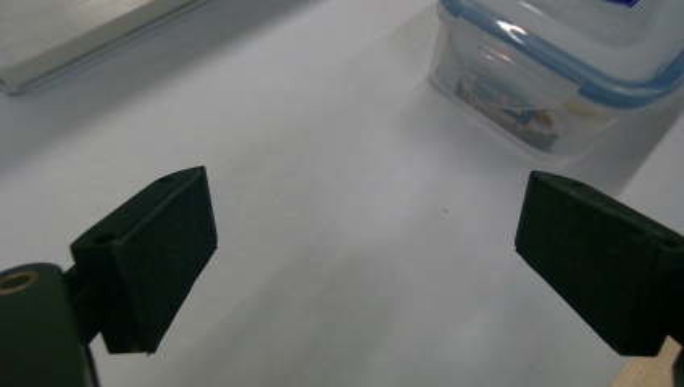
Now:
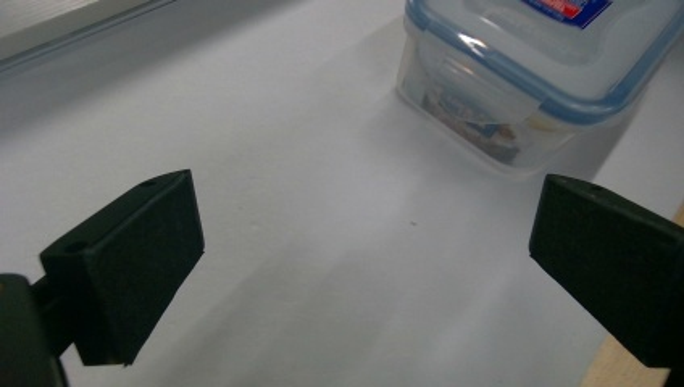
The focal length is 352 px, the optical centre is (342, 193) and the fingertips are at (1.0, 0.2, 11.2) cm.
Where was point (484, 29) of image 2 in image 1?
[522, 13]
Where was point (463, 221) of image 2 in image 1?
[496, 209]
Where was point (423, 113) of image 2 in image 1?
[457, 101]
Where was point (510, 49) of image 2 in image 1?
[549, 32]
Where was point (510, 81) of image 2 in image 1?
[548, 65]
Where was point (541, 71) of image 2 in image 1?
[581, 54]
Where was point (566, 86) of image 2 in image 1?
[609, 68]
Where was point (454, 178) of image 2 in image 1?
[488, 165]
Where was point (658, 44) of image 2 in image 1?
out of view
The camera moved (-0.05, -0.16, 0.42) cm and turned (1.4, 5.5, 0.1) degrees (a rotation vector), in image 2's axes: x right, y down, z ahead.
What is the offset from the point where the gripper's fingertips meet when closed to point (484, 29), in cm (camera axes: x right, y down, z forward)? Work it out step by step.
Same point in image 1: (522, 13)
Lens distortion: small
Corrected for the turn = (522, 13) rotated by (-1.4, -5.5, -0.1) degrees = (479, 31)
Disparity in x = 479 - 484 = -5 px, too small to triangulate
Depth by eye ~ 13.1 cm
Right of the camera ~ 5.4 cm
Down from the camera ~ -6.2 cm
From the fingertips = (right, down, depth) - fingertips = (5.4, -6.2, 13.1) - (1.0, 0.2, 11.2) = (4.4, -6.4, 1.9) cm
Between the fingers? no
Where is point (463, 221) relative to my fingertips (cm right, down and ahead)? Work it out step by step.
Same point in image 1: (496, 209)
Lens distortion: small
Corrected for the turn = (496, 209) rotated by (-1.4, -5.5, -0.1) degrees = (457, 217)
Disparity in x = 457 - 463 = -6 px, too small to triangulate
Depth by eye ~ 14.9 cm
Right of the camera = (x - centre x) * depth / focal length = (463 - 342) * 14.9 / 352 = 5.1 cm
Down from the camera = (y - centre y) * depth / focal length = (221 - 193) * 14.9 / 352 = 1.2 cm
From the fingertips = (right, down, depth) - fingertips = (5.1, 1.2, 14.9) - (1.0, 0.2, 11.2) = (4.1, 1.0, 3.7) cm
Between the fingers? no
